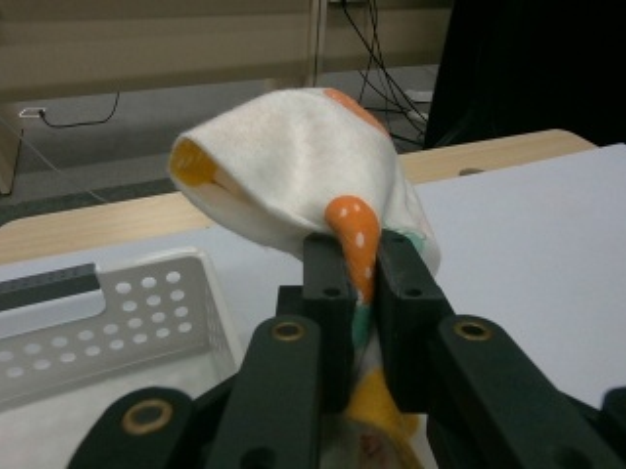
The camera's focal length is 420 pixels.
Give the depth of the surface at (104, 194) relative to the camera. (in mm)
1564 mm

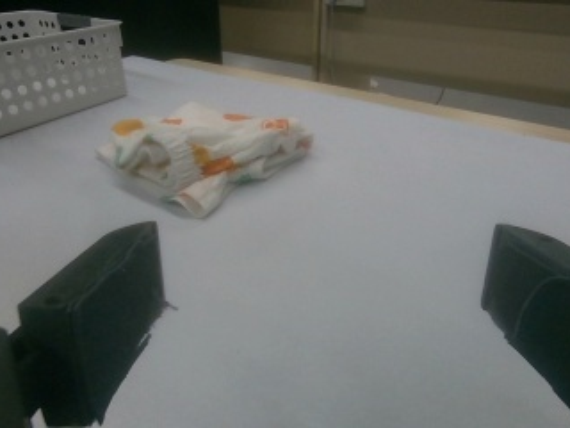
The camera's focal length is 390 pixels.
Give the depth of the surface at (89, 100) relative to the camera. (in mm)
442 mm

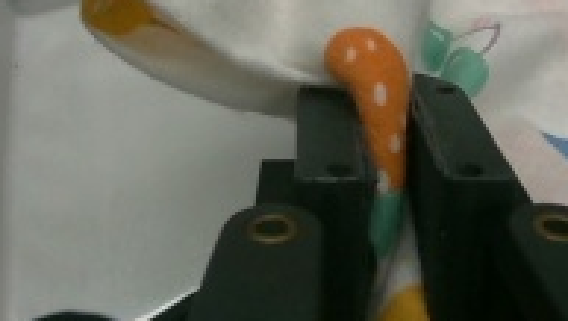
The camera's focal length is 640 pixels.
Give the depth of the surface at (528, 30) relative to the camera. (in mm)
141 mm

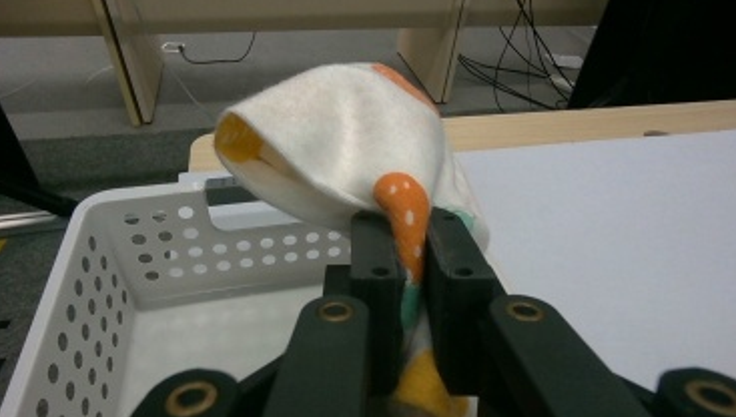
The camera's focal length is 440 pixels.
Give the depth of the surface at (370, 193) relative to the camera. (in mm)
107 mm

